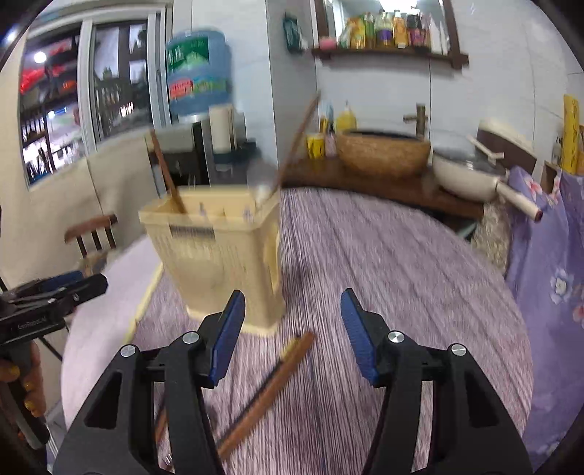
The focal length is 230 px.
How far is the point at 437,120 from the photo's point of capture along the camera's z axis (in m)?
0.779

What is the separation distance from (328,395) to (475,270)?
33.2 centimetres

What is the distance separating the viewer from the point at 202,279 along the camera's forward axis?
219 mm

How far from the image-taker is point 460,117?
27.78 inches

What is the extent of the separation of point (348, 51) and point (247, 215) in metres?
1.023

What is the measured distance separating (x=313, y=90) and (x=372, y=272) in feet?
3.403

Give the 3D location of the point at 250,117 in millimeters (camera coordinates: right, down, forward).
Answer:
(-176, -506, 848)

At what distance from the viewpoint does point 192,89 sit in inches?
25.97

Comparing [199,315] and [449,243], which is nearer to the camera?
[199,315]

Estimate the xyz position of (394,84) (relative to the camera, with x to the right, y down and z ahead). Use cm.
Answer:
(48.1, -71.7, 80.0)

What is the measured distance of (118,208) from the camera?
75.9 cm

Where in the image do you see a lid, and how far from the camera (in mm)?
(469, 160), 504 mm

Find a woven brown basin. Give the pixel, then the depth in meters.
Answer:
(383, 154), 0.638 meters

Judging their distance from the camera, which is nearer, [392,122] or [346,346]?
[346,346]

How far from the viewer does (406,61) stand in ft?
2.307

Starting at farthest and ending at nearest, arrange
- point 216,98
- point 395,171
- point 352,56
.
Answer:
point 352,56, point 216,98, point 395,171

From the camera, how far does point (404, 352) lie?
6.4 centimetres

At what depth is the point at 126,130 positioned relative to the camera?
0.735 meters
